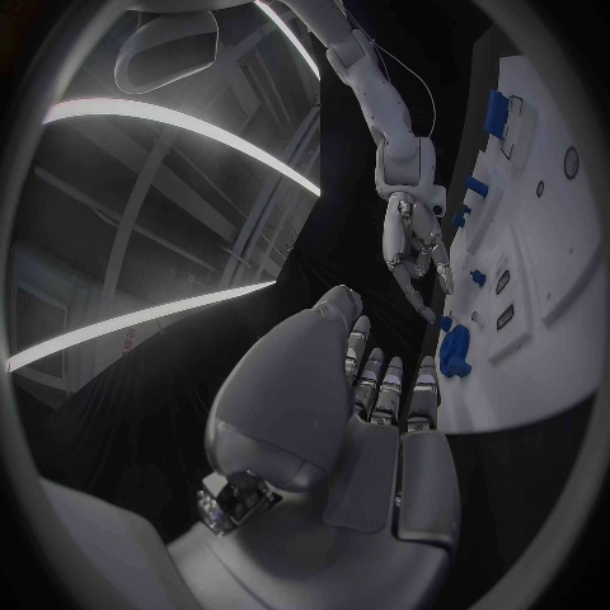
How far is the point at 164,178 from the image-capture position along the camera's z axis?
1.39m
